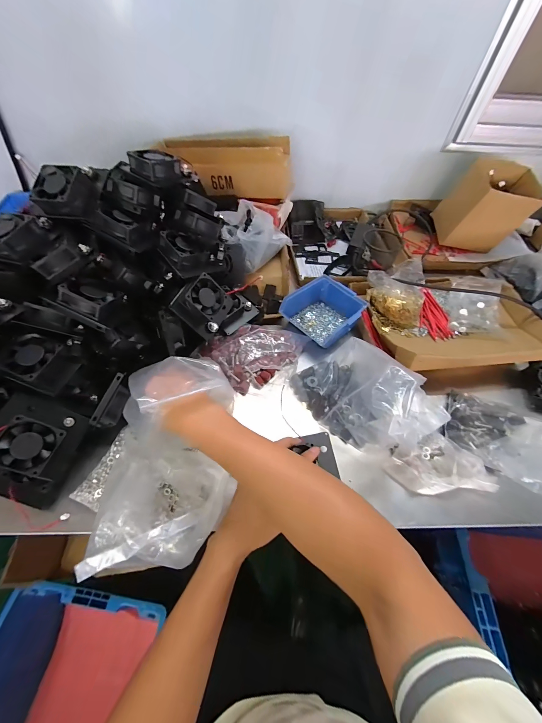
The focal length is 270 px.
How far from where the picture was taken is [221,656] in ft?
1.743

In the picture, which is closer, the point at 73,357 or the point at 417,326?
the point at 73,357

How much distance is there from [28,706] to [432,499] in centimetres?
128.4

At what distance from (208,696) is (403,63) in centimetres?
133.5

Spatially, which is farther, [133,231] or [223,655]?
[223,655]

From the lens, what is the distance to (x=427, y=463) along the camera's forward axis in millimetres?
411

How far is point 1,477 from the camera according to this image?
362 millimetres

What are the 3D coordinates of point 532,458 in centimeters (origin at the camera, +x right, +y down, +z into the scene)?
(38.3, 14.3, 39.7)

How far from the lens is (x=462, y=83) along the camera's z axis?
598mm

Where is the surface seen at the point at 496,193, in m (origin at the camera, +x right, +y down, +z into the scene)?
(0.491, -0.366, 0.591)

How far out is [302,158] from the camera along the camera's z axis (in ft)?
2.526

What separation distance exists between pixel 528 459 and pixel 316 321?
0.407 m

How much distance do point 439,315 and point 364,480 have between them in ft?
1.260

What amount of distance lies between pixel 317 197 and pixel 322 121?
16.9 cm

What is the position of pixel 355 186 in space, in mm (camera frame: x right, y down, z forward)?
(241, -500, 774)

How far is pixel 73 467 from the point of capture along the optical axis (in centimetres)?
40.2

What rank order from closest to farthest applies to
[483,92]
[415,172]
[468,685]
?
[468,685]
[483,92]
[415,172]

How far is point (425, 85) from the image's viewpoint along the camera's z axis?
614mm

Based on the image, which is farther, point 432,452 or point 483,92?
point 483,92

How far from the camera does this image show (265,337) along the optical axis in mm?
514

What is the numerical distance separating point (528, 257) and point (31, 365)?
1.005 metres

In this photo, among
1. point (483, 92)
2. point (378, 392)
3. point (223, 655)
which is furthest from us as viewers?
point (483, 92)

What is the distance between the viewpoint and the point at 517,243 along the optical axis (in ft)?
2.544
